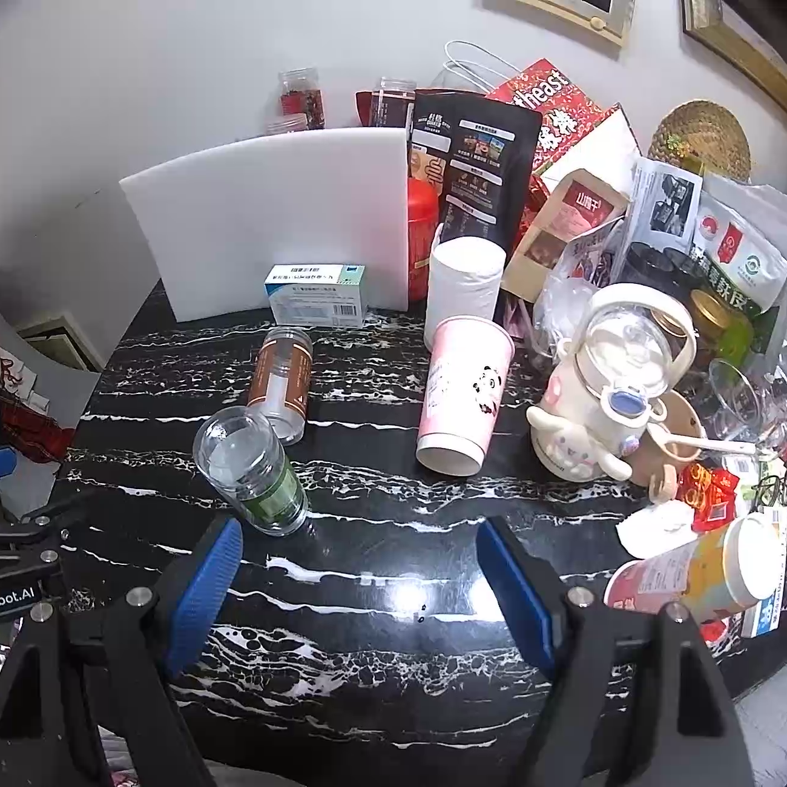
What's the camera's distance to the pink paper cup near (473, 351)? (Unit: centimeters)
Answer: About 33.4 cm
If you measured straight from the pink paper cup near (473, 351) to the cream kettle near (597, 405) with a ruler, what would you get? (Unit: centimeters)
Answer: About 13.0 cm
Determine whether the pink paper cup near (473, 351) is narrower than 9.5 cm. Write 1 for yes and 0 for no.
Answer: 1
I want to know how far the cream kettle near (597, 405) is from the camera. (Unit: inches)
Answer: About 9.6 in
